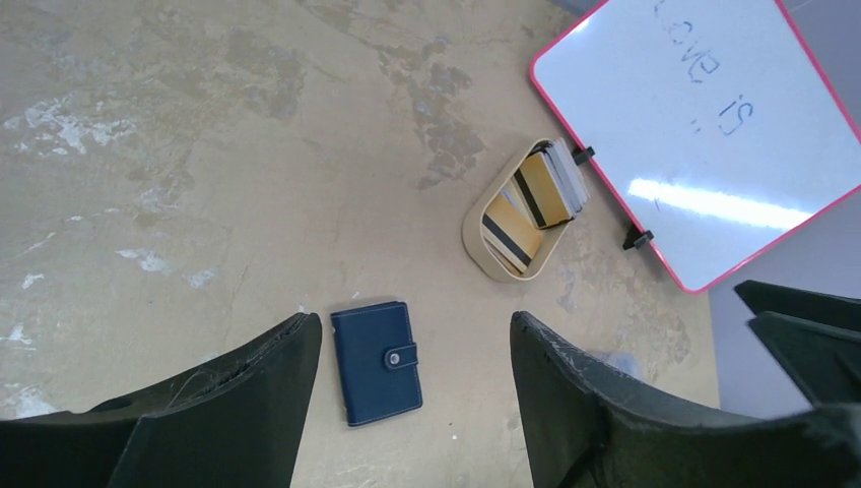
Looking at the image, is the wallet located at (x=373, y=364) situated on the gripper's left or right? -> Left
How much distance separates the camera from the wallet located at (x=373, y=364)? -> 40.9 centimetres
